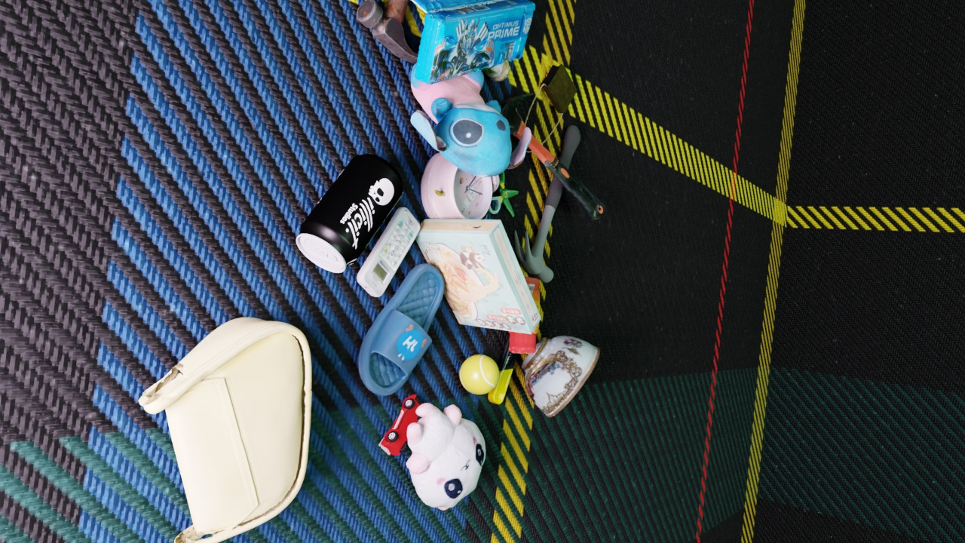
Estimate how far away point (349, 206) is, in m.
0.84
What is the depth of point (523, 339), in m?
1.20
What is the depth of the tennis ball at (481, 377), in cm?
113.4
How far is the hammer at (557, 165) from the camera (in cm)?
126.0
